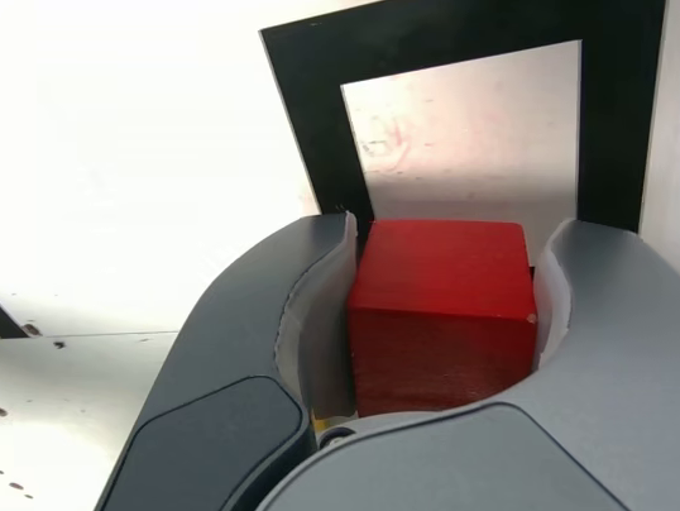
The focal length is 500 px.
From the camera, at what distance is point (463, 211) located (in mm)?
154

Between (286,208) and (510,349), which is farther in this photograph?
(286,208)

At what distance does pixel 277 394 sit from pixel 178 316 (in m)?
0.153

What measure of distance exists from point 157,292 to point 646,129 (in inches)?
7.17

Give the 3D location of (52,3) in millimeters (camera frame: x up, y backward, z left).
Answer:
(70, -139, 79)

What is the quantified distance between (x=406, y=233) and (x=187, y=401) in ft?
0.239

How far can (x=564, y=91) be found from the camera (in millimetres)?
126

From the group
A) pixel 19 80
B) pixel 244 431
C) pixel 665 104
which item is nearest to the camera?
pixel 244 431

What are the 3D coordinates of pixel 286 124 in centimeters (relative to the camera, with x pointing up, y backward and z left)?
(3.9, -14.8, 1.6)

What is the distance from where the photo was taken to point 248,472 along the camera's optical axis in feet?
0.207

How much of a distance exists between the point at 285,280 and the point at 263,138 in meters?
0.071

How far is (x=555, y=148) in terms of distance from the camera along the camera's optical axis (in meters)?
0.136

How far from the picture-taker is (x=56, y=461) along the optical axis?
1.105 feet

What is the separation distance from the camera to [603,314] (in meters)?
0.075

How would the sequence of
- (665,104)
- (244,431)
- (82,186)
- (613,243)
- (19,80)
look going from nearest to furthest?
(244,431) < (613,243) < (665,104) < (19,80) < (82,186)

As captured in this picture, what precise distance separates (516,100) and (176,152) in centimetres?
10.5

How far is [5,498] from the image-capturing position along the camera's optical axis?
402 mm

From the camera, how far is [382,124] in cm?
14.2

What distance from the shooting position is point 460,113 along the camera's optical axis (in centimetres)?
13.5

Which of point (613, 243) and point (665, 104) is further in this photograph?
point (665, 104)

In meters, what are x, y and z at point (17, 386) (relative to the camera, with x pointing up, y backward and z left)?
(-0.074, -0.282, 0.183)

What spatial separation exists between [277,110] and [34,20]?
7.3 cm

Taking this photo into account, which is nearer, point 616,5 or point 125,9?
point 616,5
